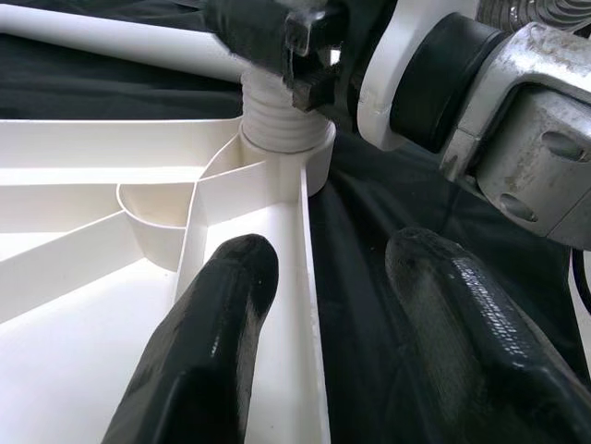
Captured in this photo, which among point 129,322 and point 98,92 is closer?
point 129,322

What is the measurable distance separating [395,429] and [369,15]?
0.510ft

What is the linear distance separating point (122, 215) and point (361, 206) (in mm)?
144

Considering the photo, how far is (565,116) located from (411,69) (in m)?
0.043

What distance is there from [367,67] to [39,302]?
0.628 feet

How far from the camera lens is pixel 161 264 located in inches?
8.11

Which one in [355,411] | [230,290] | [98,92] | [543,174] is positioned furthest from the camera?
[98,92]

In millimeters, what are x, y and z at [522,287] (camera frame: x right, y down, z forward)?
(129, 38, 215)

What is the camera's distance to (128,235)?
202mm

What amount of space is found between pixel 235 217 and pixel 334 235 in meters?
0.062

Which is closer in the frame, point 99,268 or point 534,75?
point 534,75

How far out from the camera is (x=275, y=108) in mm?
201

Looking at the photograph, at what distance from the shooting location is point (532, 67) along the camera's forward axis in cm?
9.4

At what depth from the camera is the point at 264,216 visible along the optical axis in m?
0.230

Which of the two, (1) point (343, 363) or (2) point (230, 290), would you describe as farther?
(1) point (343, 363)

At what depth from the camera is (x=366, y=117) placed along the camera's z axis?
12.5 cm

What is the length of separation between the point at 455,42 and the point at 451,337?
0.085 meters

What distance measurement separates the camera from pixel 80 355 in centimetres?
17.1

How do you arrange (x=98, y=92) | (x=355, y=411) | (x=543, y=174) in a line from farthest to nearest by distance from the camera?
(x=98, y=92) > (x=355, y=411) > (x=543, y=174)

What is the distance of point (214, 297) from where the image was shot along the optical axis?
0.067m

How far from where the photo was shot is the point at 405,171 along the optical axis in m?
0.281

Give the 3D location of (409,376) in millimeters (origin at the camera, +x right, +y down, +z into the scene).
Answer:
(51, 71, 172)

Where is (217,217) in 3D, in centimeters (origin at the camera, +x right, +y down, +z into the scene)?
(-4.9, -0.3, 22.2)
